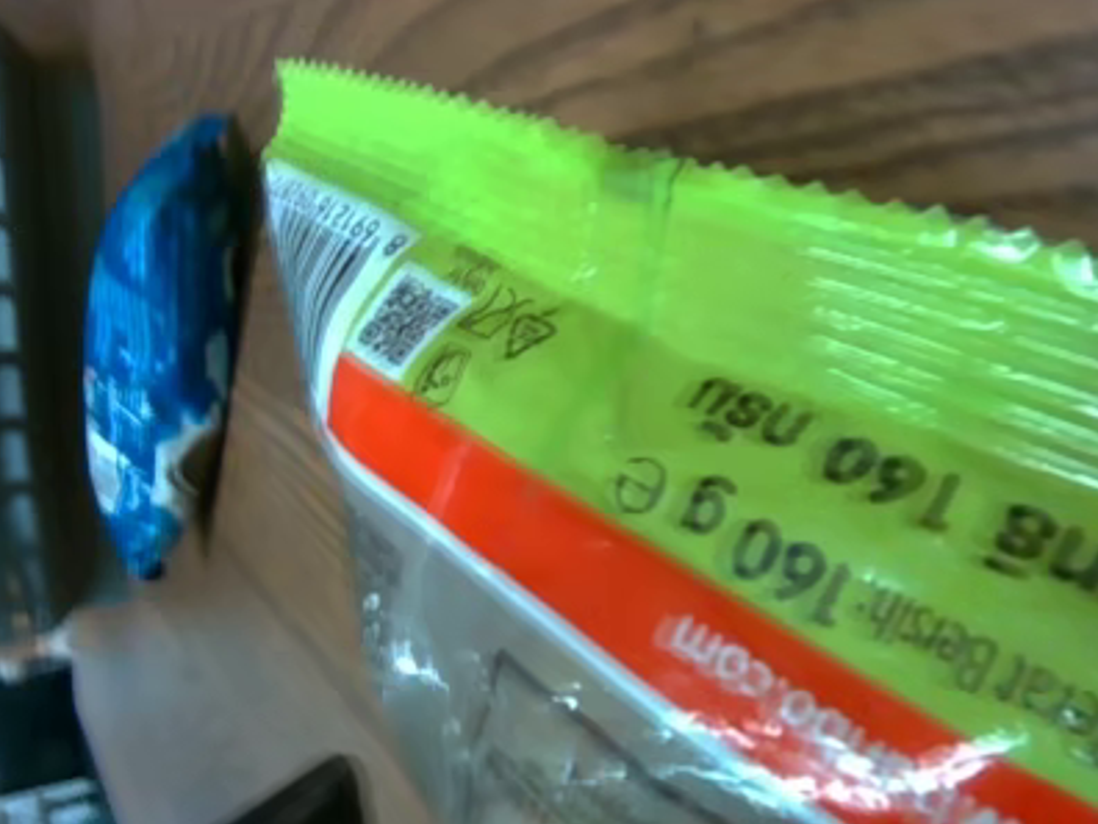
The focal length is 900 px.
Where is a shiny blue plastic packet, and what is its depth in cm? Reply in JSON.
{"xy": [159, 331], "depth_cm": 30.3}
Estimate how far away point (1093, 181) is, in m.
0.09
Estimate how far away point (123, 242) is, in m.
0.28
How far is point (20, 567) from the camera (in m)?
0.51
